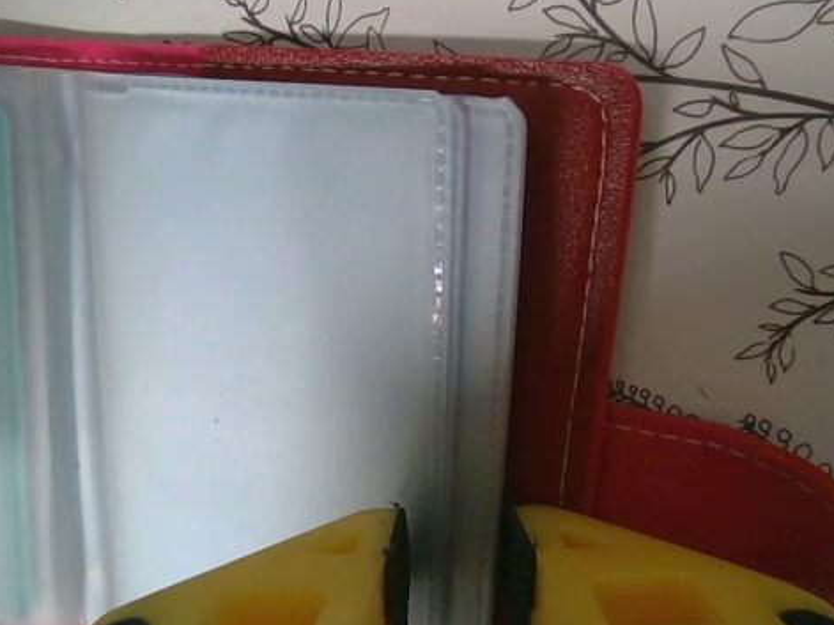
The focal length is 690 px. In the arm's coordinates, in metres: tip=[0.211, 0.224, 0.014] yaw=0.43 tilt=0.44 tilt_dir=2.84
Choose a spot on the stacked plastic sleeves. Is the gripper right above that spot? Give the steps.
Stacked plastic sleeves: at (473, 310)
Going straight down, the gripper lands at: (463, 531)
Offset right in the picture ≈ 0.001 m
Offset up in the picture ≈ 0.031 m
Picture right, in the arm's axes = (cos(yaw), sin(yaw)) = (cos(0.43), sin(0.43)) = (0.909, 0.417)
Picture up, in the arm's axes = (-sin(yaw), cos(yaw)) = (-0.417, 0.909)
Move = offset right × picture right + offset up × picture up = 0.001 × (0.909, 0.417) + 0.031 × (-0.417, 0.909) = (-0.012, 0.029) m
Target = tip + move = (0.211, 0.224) + (-0.012, 0.029) = (0.199, 0.253) m
Length of the move = √((-0.012)² + 0.029²) = 0.031 m
Lined up (within 0.02 m)? 0.031 ≥ 0.02, so no
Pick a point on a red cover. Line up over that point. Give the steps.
Red cover: at (562, 293)
Going straight down, the gripper lands at: (463, 531)
Offset right in the picture ≈ 0.012 m
Offset up in the picture ≈ 0.034 m
Picture right, in the arm's axes = (cos(yaw), sin(yaw)) = (cos(0.43), sin(0.43)) = (0.909, 0.417)
Picture up, in the arm's axes = (-sin(yaw), cos(yaw)) = (-0.417, 0.909)
Move = offset right × picture right + offset up × picture up = 0.012 × (0.909, 0.417) + 0.034 × (-0.417, 0.909) = (-0.003, 0.036) m
Target = tip + move = (0.211, 0.224) + (-0.003, 0.036) = (0.208, 0.260) m
Length of the move = √((-0.003)² + 0.036²) = 0.036 m
Already lined up (within 0.02 m)? 0.036 ≥ 0.02, so no
